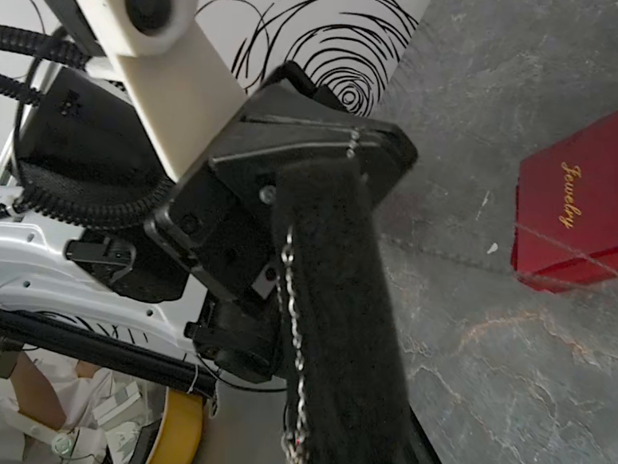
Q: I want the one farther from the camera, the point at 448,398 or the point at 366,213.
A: point at 448,398
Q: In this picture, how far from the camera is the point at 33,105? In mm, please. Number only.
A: 262
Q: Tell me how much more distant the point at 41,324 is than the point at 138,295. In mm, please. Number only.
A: 431
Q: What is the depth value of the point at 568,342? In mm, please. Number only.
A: 320
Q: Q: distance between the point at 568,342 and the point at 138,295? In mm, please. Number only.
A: 273
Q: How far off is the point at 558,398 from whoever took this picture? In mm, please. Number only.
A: 313
